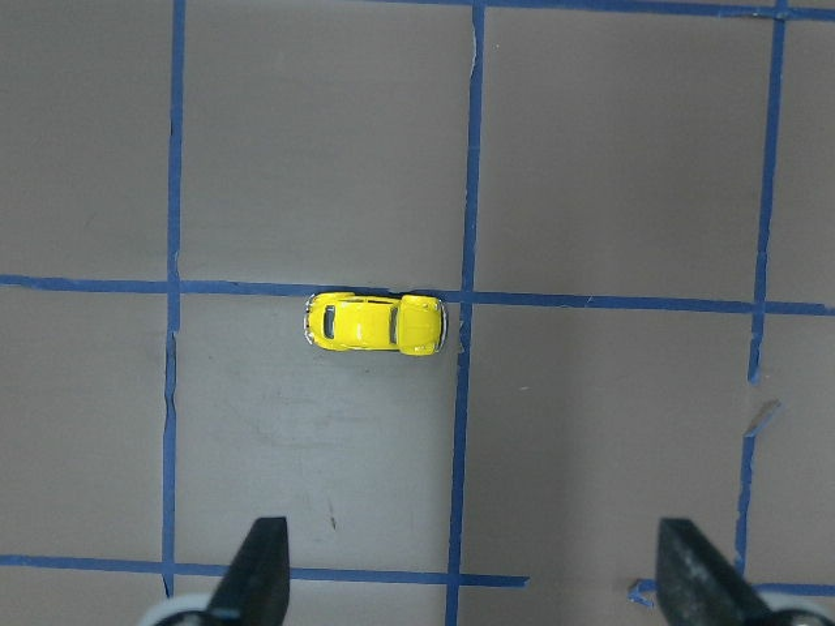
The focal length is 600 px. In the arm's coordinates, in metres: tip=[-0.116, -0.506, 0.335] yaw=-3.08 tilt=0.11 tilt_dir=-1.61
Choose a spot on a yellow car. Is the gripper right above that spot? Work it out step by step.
Yellow car: pixel (343, 320)
Spot straight below the gripper: (435, 380)
Offset right in the picture ≈ -0.070 m
Offset up in the picture ≈ 0.053 m
Picture right, in the arm's axes = (cos(yaw), sin(yaw)) = (cos(-3.08), sin(-3.08)) = (-0.998, -0.062)
Picture up, in the arm's axes = (-sin(yaw), cos(yaw)) = (0.062, -0.998)
Move = offset right · picture right + offset up · picture up = -0.070 · (-0.998, -0.062) + 0.053 · (0.062, -0.998) = (0.073, -0.049) m
Goal = tip + move = (-0.116, -0.506) + (0.073, -0.049) = (-0.043, -0.555) m
Length of the move = √(0.073² + (-0.049)²) = 0.088 m
Lined up (within 0.02 m)? 0.088 ≥ 0.02, so no
